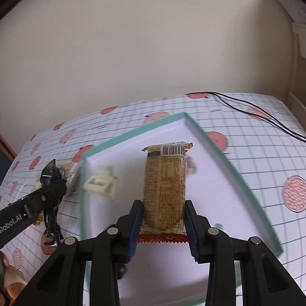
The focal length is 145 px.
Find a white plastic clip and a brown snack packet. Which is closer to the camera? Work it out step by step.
White plastic clip: pixel (100, 185), depth ~ 21.3 cm
Brown snack packet: pixel (165, 184), depth ~ 12.0 cm
Comparison: 12.0 < 21.3
Answer: brown snack packet
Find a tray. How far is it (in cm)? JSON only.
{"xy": [217, 153], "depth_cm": 20.8}
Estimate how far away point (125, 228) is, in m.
0.080
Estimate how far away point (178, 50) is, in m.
0.329
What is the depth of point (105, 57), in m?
0.357
